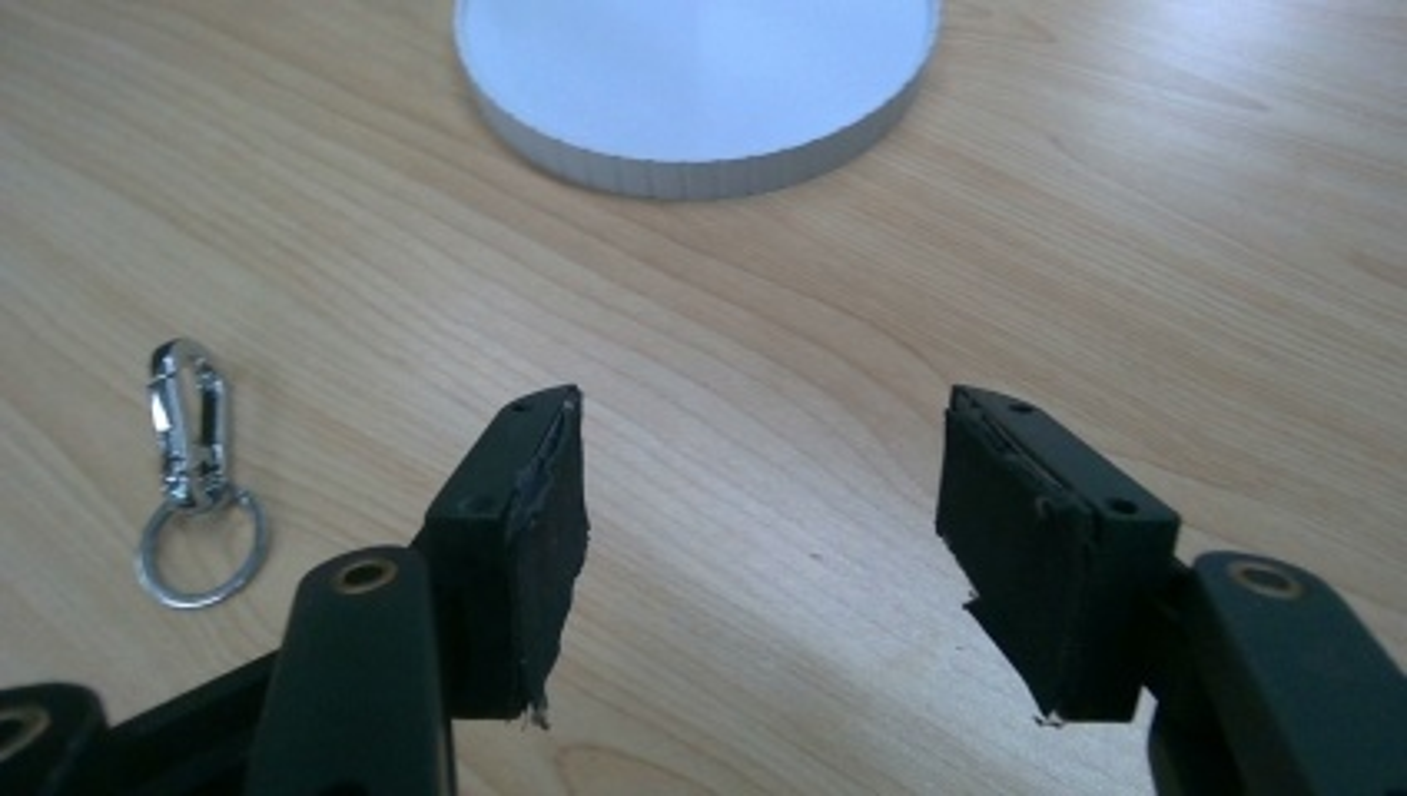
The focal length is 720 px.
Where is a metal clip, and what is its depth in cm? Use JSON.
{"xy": [197, 485], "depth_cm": 17.1}
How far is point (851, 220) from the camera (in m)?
0.220
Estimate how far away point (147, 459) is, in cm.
18.7
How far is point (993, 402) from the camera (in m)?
0.093
